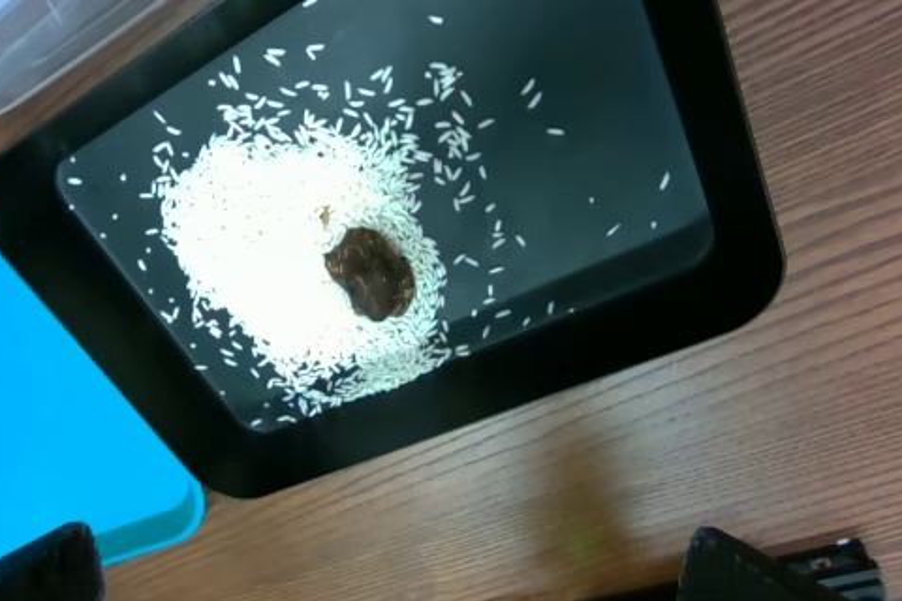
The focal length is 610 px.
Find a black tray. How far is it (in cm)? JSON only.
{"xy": [666, 284], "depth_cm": 26.1}
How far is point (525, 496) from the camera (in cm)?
33.6
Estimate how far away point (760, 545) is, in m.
0.34
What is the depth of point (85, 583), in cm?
9.2
